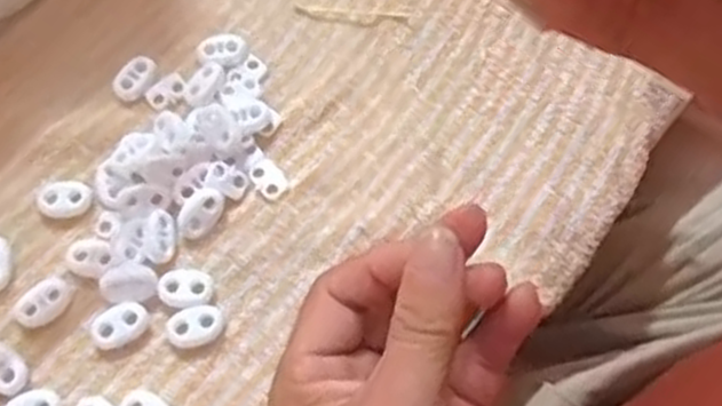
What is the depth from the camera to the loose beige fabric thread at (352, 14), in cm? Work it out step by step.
Edges: (295, 12), (410, 19)
Real size across the line of sight ~ 5.5 cm
Size in pixels = sqrt((410 - 295)**2 + (19 - 12)**2) = 115 px
Focal length ~ 880 px
Distance = focal length * real size / size in pixels = 880 * 5.5 / 115 = 42.1 cm
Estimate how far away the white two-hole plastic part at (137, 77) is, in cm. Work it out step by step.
Edges: (151, 58), (118, 98)
Real size across the line of sight ~ 2.4 cm
Size in pixels = sqrt((151 - 118)**2 + (98 - 58)**2) = 52 px
Distance = focal length * real size / size in pixels = 880 * 2.4 / 52 = 40.6 cm
